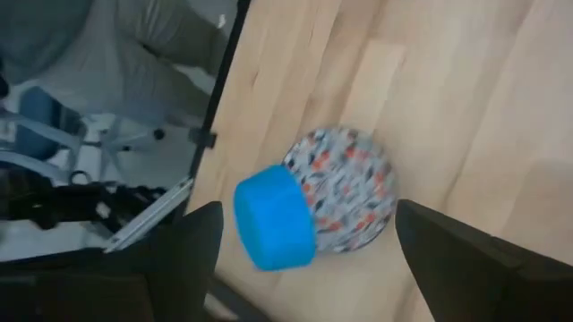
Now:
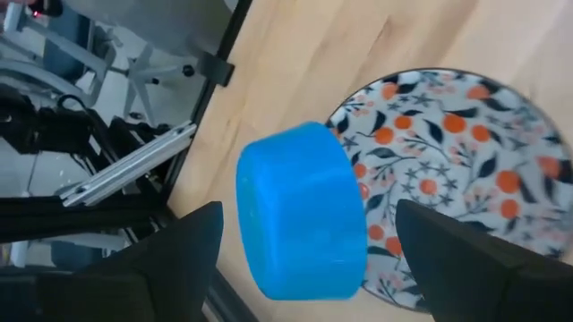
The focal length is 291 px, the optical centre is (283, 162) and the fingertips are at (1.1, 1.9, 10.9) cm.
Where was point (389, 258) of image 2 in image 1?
[331, 233]
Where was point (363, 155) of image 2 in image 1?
[307, 178]
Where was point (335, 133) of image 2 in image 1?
[288, 168]
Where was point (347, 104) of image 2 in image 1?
[291, 151]
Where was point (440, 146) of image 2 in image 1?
[347, 166]
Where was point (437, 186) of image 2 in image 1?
[350, 188]
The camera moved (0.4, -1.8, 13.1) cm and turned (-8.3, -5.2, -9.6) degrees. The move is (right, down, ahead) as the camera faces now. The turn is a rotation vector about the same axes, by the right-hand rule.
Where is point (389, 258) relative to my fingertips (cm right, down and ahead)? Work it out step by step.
Match in image 1: (331, 233)
Lens distortion: small
With the camera's turn undone = (331, 233) rotated by (8.3, 5.2, 9.6) degrees = (348, 200)
Disparity in y = 200 - 258 = -58 px
Pixels from centre = 200 - 162 = 38 px
Depth = (focal length * move down - pixels from centre * move ahead) / disparity = (291 * (-1.8) - 38 * 13.1) / (-58) = (-523.8 - 497.8) / (-58) = -1021.6 / (-58) = 17.6 cm
Right of the camera = (x - centre x) * depth / focal length = (389 - 283) * 17.6 / 291 = 6.4 cm
Down from the camera = (y - centre y) * depth / focal length = (258 - 162) * 17.6 / 291 = 5.8 cm
Offset = (right, down, depth) - fingertips = (6.4, 5.8, 17.6) - (1.1, 1.9, 10.9) = (5.3, 3.9, 6.7) cm
Between the fingers? no
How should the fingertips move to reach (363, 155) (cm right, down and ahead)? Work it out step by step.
Match in image 1: (307, 178)
Lens distortion: small
With the camera's turn undone = (307, 178) rotated by (8.3, 5.2, 9.6) degrees = (334, 142)
Disparity in x = 334 - 363 = -29 px
Pixels from centre = 334 - 283 = 51 px
Depth = (focal length * move right - pixels from centre * move ahead) / disparity = (291 * 0.4 - 51 * 13.1) / (-29) = (116.4 - 668.1) / (-29) = -551.7 / (-29) = 19.0 cm
Right of the camera = (x - centre x) * depth / focal length = (363 - 283) * 19.0 / 291 = 5.2 cm
Down from the camera = (y - centre y) * depth / focal length = (155 - 162) * 19.0 / 291 = -0.5 cm
Offset = (right, down, depth) - fingertips = (5.2, -0.5, 19.0) - (1.1, 1.9, 10.9) = (4.1, -2.4, 8.1) cm
Between the fingers? no
